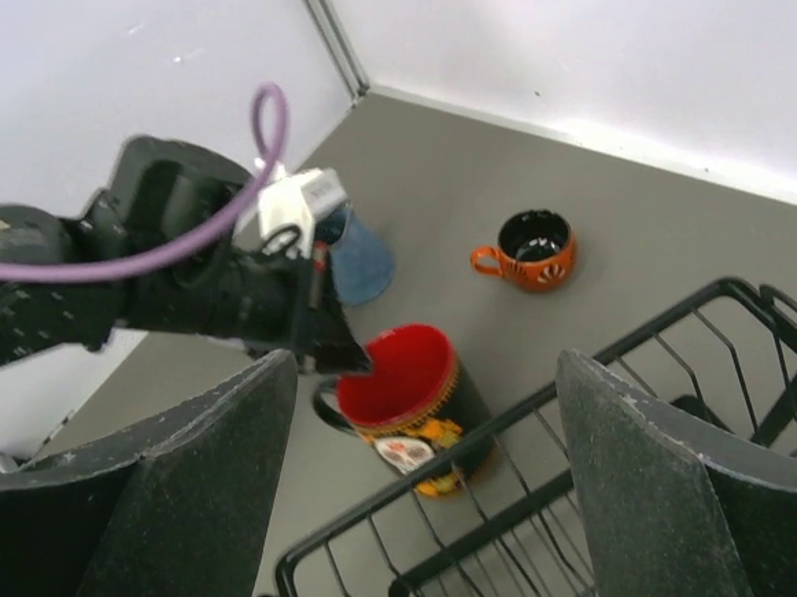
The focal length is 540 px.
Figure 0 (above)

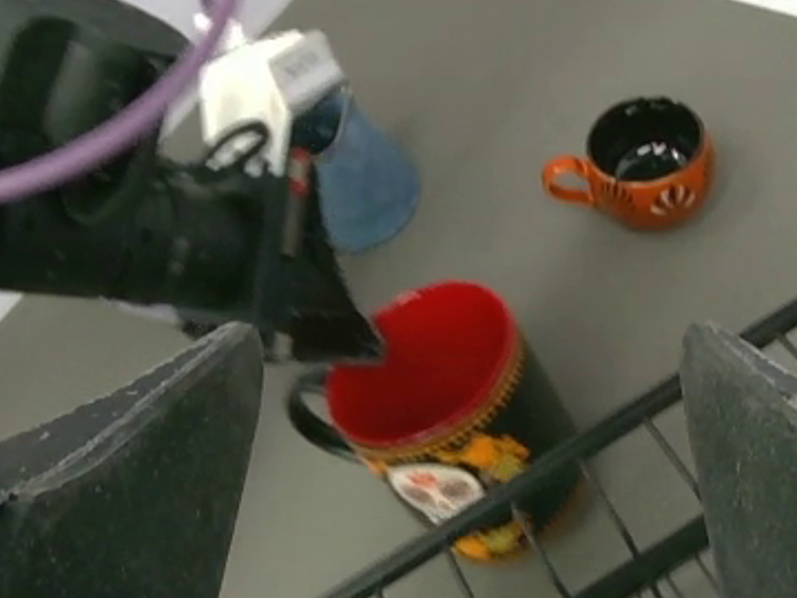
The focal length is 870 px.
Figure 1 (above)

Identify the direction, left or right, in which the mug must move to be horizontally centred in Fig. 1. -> left
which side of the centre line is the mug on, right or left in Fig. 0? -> right
